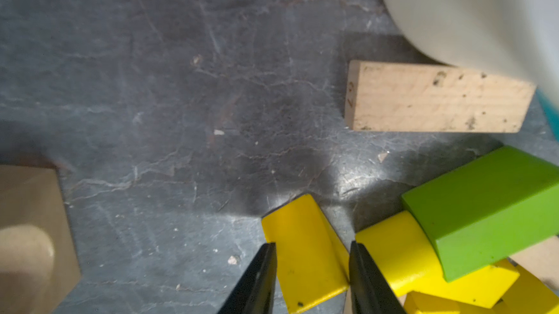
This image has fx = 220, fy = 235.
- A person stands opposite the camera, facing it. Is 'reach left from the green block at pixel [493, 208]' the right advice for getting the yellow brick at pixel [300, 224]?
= no
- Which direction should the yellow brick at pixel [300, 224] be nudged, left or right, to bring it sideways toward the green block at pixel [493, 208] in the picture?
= right
